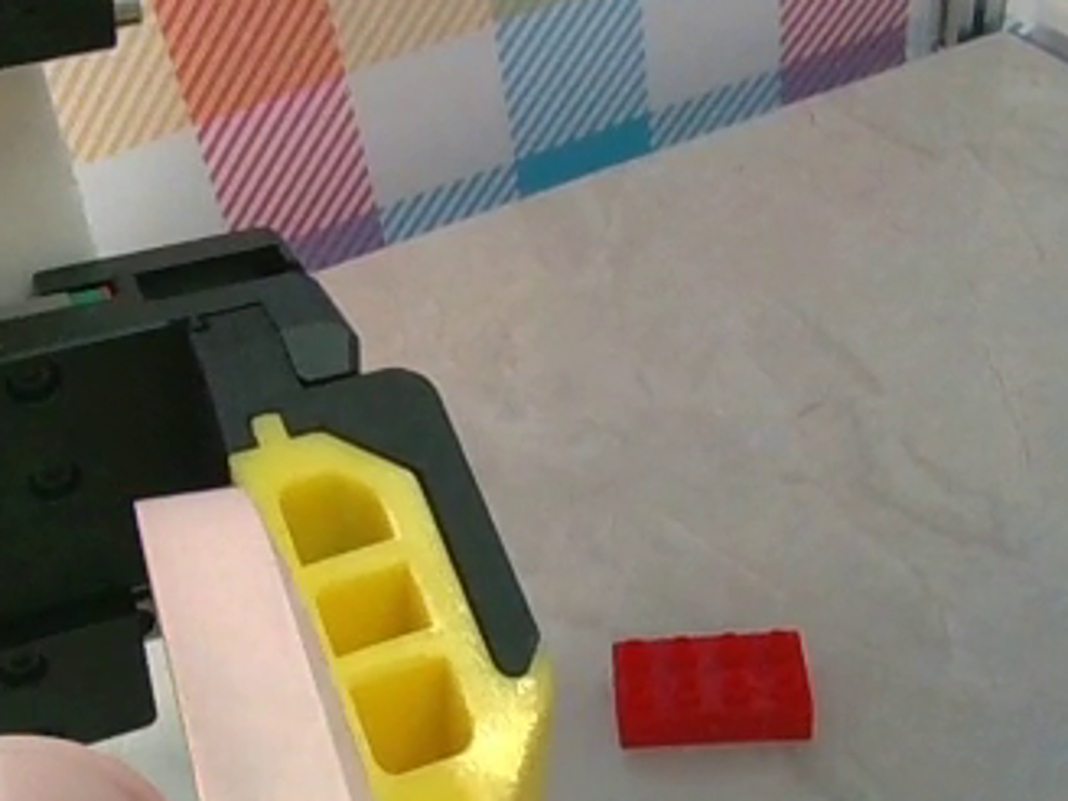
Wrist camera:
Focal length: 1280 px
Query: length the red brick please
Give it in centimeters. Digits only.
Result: 6.5
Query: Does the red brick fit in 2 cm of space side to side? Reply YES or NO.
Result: NO
